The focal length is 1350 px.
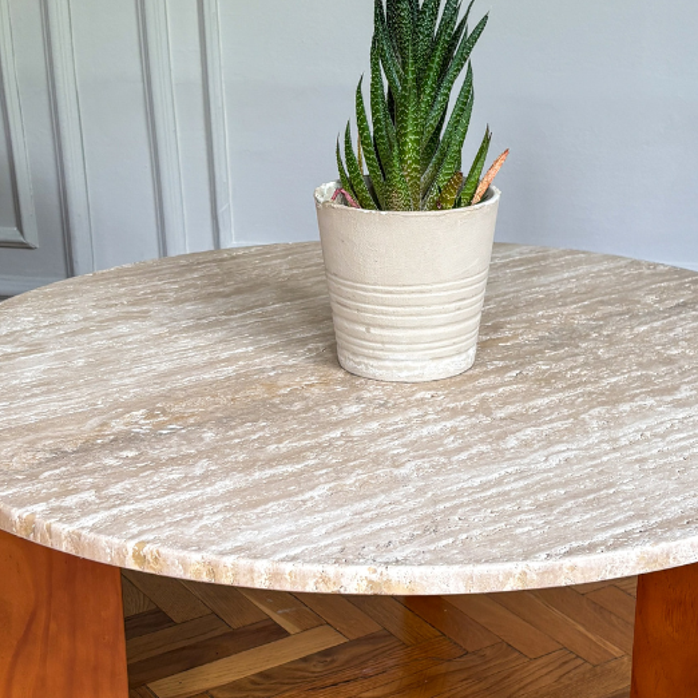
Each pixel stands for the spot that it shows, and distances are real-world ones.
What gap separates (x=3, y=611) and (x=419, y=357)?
0.39 meters

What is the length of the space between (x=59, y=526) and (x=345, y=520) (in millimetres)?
172

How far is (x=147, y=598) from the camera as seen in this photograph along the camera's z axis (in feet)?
4.99

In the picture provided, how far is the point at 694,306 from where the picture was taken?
1.20 meters

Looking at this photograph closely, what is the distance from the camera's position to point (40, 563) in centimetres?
108

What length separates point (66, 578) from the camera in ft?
3.60

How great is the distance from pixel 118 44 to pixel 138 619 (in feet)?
2.81

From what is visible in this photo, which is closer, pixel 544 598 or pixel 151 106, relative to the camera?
pixel 544 598

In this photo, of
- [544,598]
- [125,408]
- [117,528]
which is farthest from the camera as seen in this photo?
[544,598]

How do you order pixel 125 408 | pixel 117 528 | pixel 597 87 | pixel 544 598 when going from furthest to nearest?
1. pixel 597 87
2. pixel 544 598
3. pixel 125 408
4. pixel 117 528

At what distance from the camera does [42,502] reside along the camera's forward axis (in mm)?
842

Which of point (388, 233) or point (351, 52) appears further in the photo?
point (351, 52)

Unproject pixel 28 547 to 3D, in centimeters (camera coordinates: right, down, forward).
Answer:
(-25, 16, 108)

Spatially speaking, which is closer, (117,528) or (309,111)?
(117,528)

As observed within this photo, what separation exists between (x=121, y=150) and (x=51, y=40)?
0.18 meters

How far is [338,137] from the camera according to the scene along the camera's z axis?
189cm

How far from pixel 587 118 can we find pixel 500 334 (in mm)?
759

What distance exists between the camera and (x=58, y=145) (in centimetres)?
199

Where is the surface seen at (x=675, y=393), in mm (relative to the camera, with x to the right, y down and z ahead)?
(244, 34, 1003)

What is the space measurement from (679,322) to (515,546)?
17.8 inches

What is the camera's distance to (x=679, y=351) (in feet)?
3.59

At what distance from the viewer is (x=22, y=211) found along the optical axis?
2.04 meters

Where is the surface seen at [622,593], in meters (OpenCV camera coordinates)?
(0.31, 0.28, 1.51)
